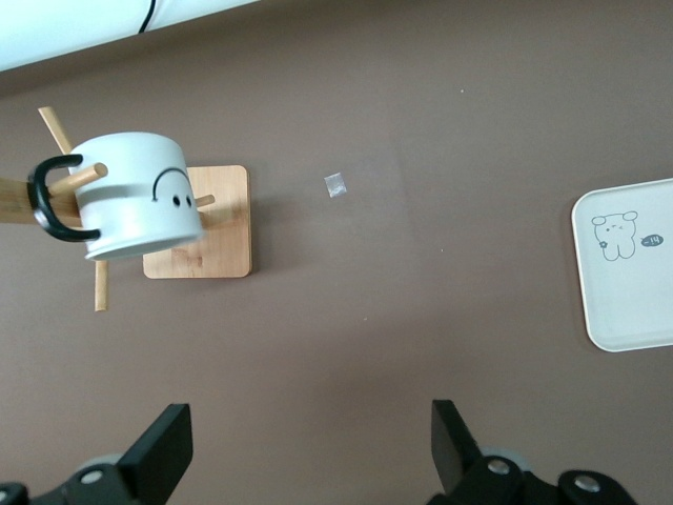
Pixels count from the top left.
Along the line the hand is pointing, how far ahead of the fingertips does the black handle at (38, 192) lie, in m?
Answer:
0.124 metres
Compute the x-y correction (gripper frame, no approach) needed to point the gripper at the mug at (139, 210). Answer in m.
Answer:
0.145 metres to the left and 0.085 metres up
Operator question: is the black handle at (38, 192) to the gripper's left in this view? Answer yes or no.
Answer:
yes
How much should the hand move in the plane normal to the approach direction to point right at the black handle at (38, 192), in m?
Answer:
0.198 metres to the left and 0.097 metres up
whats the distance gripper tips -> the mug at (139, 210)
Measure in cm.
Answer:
23.0 centimetres
